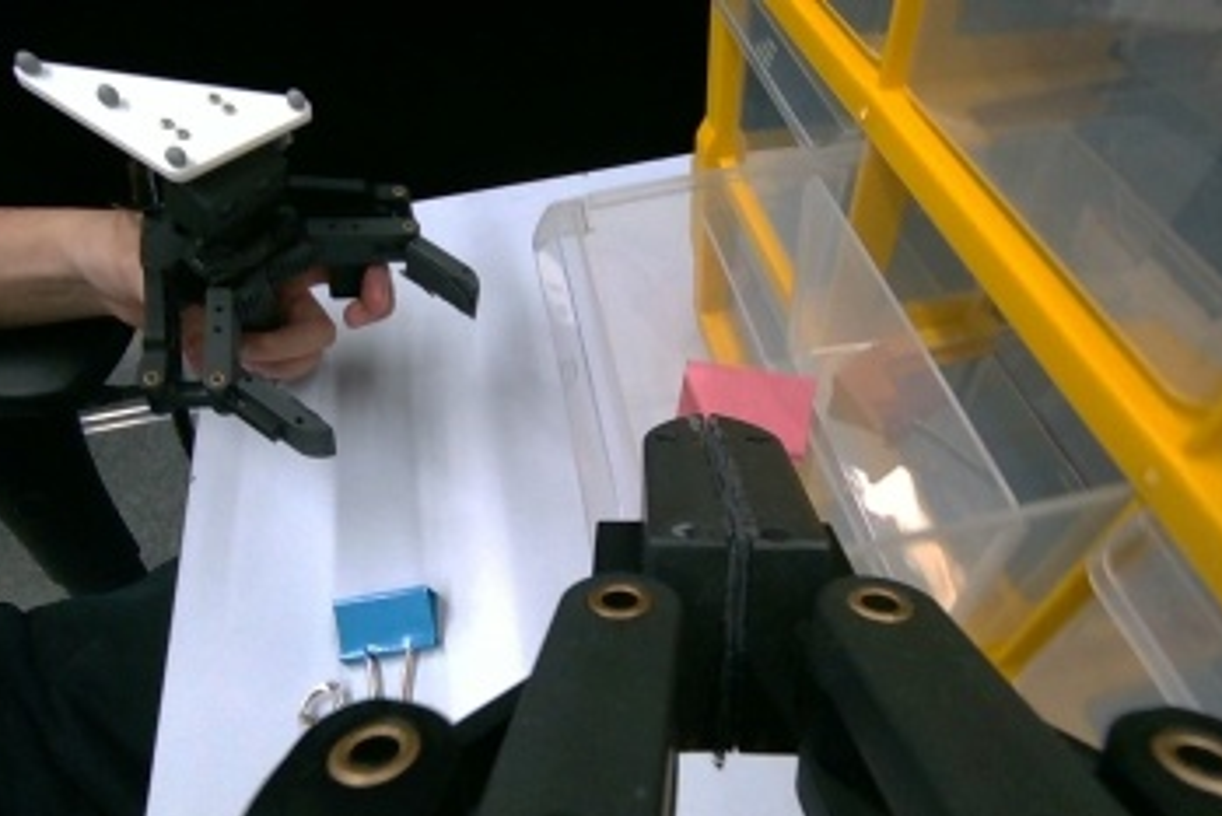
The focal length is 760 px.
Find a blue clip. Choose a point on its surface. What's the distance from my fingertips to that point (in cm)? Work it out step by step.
Where the fingertips would meet: pixel (690, 465), depth ≈ 11.2 cm
Blue clip: pixel (386, 621), depth ≈ 33.0 cm
Ahead = object depth − fingertip depth = 33.0 − 11.2 = 21.8 cm
Right of the fingertips ≈ -11.4 cm
Down from the fingertips ≈ 8.1 cm
Distance = √(ahead² + right² + down²) = √(21.8² + (-11.4)² + 8.1²) = 25.9 cm
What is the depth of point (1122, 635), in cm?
15.5
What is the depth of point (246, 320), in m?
0.36
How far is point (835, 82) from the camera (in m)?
0.22
